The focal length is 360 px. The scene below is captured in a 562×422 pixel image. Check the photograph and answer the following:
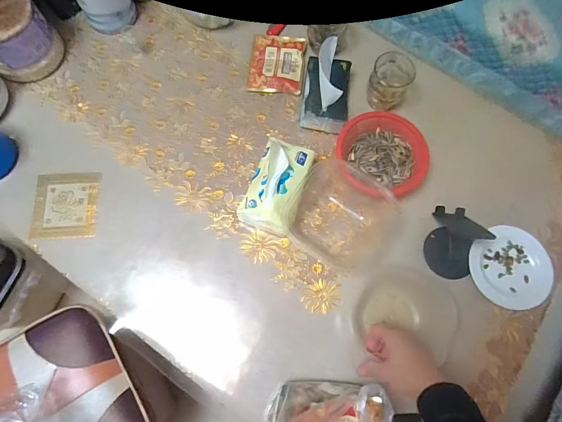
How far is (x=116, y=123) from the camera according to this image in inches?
28.31

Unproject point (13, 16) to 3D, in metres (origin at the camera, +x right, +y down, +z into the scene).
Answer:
(-0.488, -0.355, 0.662)

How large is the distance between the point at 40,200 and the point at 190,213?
277mm

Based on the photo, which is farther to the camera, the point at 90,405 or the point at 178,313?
the point at 90,405

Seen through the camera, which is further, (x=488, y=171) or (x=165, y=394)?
(x=165, y=394)

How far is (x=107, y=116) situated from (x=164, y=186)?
197 millimetres

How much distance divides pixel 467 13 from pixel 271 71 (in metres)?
0.631

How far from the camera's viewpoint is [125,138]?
710 millimetres

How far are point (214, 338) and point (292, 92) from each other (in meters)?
0.497

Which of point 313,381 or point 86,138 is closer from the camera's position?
point 313,381

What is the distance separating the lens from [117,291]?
62.5 centimetres

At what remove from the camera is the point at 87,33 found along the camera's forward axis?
788 millimetres

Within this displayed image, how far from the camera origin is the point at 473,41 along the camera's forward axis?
1.027m

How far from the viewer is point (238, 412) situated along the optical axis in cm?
57.8

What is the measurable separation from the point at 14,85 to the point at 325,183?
656 millimetres

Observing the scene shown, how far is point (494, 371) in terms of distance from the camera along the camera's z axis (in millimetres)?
601

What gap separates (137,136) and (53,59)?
246 millimetres

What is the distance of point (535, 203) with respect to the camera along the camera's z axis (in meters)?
0.691

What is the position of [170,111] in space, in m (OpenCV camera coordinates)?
(-0.224, -0.202, 0.735)

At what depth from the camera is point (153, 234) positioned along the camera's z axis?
65.5 centimetres

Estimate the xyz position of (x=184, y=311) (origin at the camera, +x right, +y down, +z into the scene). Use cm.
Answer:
(-16.7, 17.3, 62.4)

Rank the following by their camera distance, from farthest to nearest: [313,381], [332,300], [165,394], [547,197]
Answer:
[165,394]
[547,197]
[332,300]
[313,381]

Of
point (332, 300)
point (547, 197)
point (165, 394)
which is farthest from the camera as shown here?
point (165, 394)
